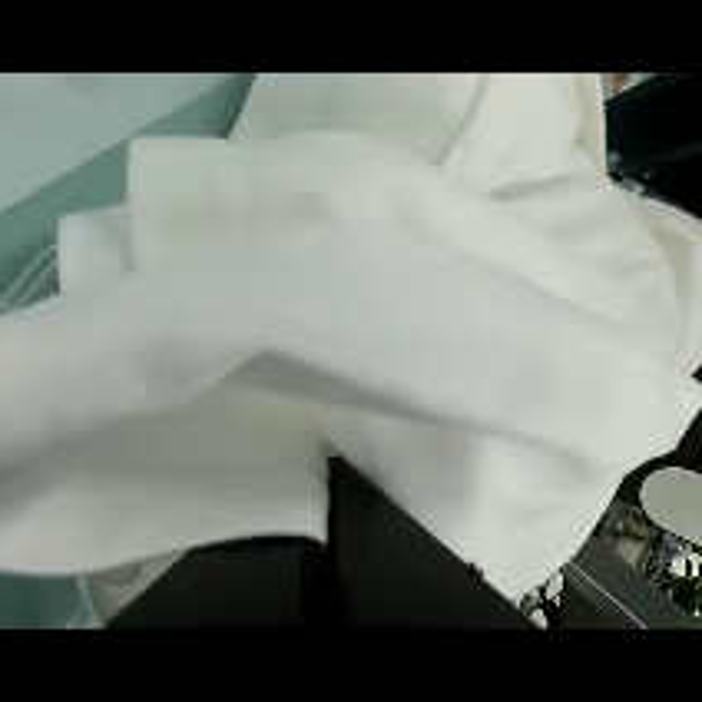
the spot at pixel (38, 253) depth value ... 19.2 centimetres
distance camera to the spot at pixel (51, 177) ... 18.7 centimetres
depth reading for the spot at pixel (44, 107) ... 17.8 centimetres
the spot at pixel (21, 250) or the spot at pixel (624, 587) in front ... the spot at pixel (21, 250)
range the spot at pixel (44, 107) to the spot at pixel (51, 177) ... 1.6 centimetres
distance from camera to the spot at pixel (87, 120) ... 19.0 centimetres
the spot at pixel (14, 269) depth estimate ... 18.8 centimetres
